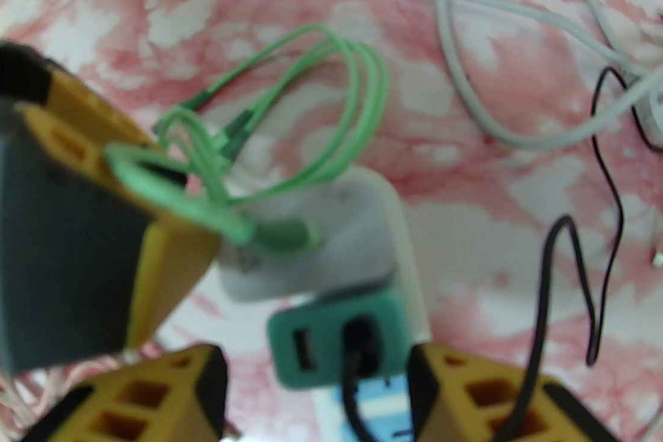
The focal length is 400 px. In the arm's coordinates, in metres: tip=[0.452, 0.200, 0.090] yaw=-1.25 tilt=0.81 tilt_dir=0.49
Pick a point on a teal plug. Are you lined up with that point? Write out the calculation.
Teal plug: pixel (323, 322)
Spot straight below the gripper: (333, 364)
Error right in the image ≈ -0.002 m
Error up in the image ≈ 0.012 m
Image right, in the arm's axes = (cos(yaw), sin(yaw)) = (cos(-1.25), sin(-1.25)) = (0.315, -0.949)
Image up, in the arm's axes = (-sin(yaw), cos(yaw)) = (0.949, 0.315)
Move = error right × image right + error up × image up = -0.002 × (0.315, -0.949) + 0.012 × (0.949, 0.315) = (0.011, 0.006) m
Target = tip + move = (0.452, 0.200) + (0.011, 0.006) = (0.463, 0.206) m
Length of the move = √(0.011² + 0.006²) = 0.013 m
Lined up (within 0.02 m)? 0.013 < 0.02, so yes
